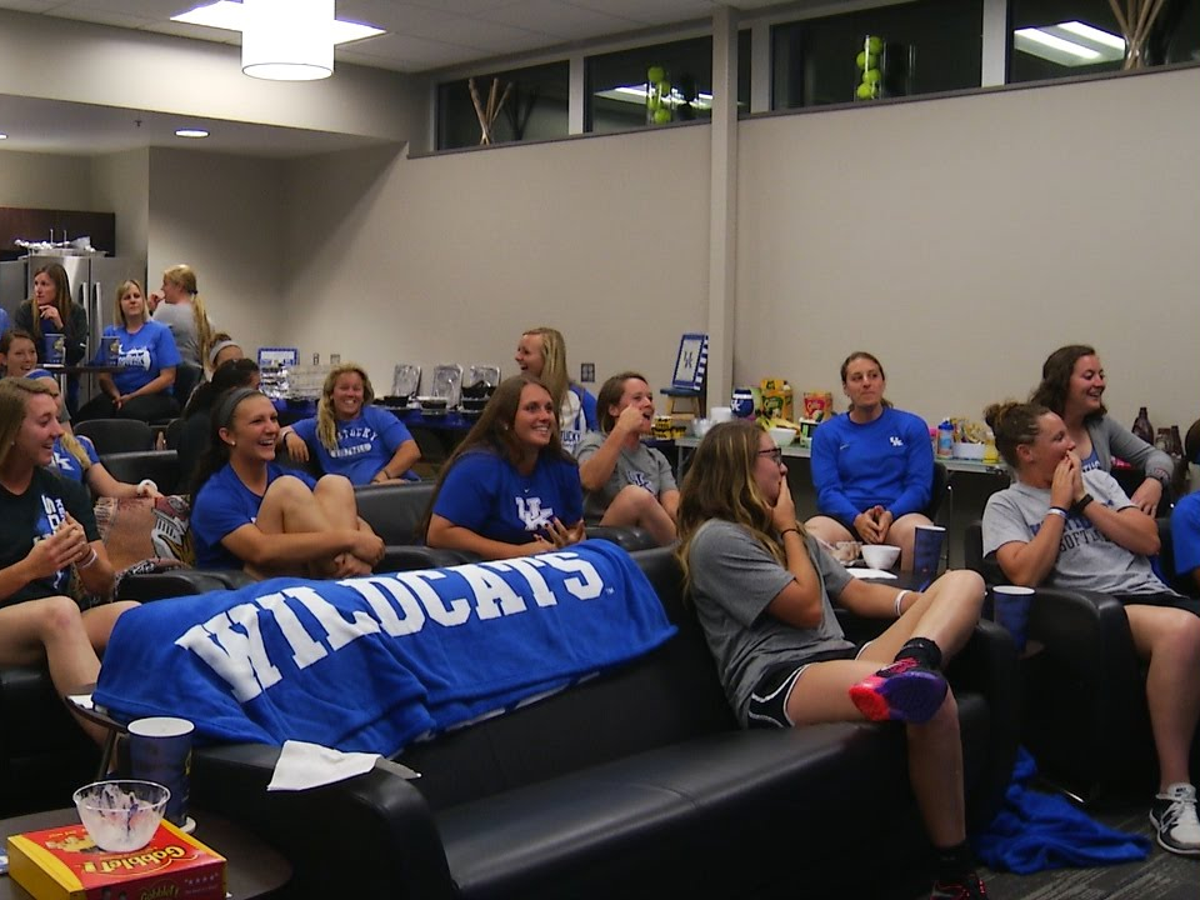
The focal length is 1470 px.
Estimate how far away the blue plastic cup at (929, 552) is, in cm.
449.6
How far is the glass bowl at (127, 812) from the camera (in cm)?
212.9
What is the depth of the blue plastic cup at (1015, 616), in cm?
407.0
